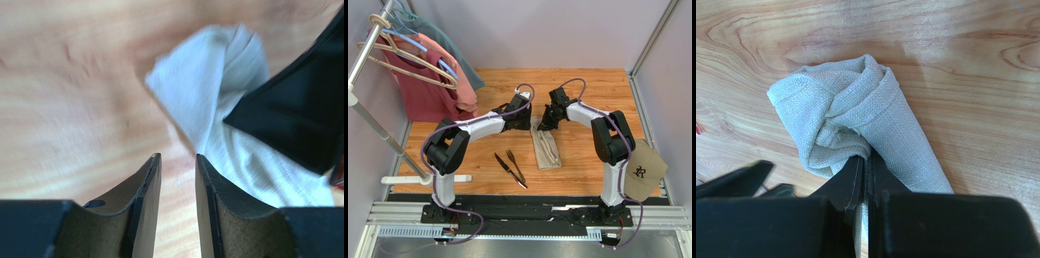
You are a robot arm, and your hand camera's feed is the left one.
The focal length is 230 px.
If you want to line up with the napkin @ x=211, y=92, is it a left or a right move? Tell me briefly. That's right.
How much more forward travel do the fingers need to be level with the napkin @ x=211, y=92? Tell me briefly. 1.8 inches along the approach axis.
